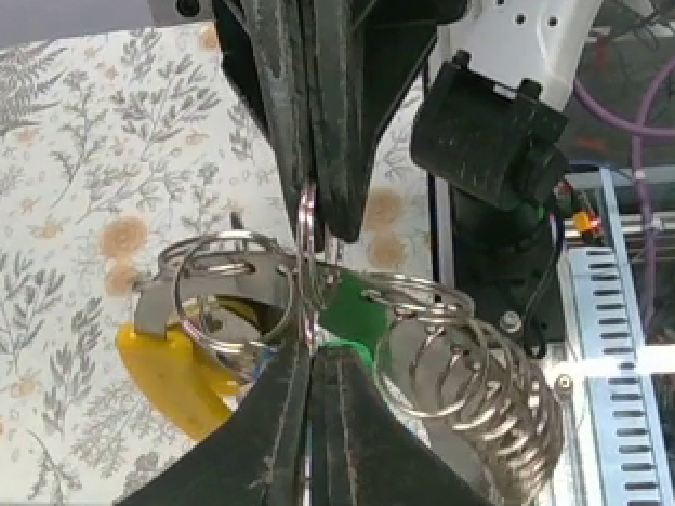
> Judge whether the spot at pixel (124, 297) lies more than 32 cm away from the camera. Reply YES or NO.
YES
